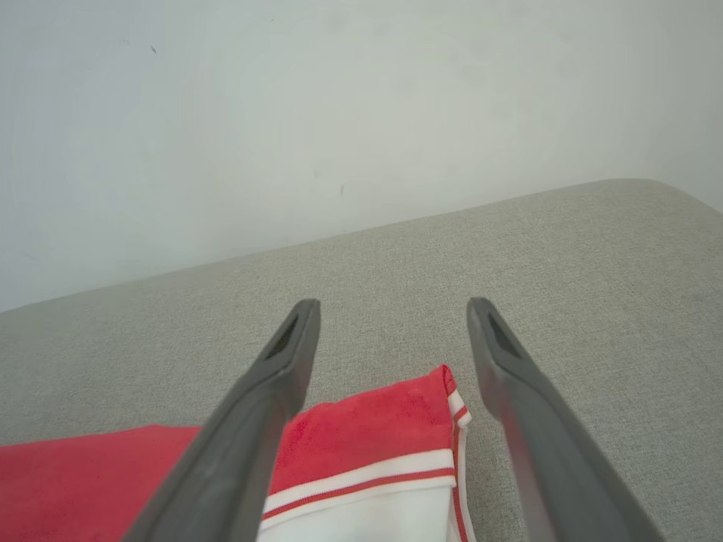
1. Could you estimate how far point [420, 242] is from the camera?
It's roughly 415 millimeters from the lens.
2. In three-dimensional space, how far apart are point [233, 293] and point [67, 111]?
The distance is about 402 millimeters.
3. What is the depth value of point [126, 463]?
It's about 257 millimeters away.
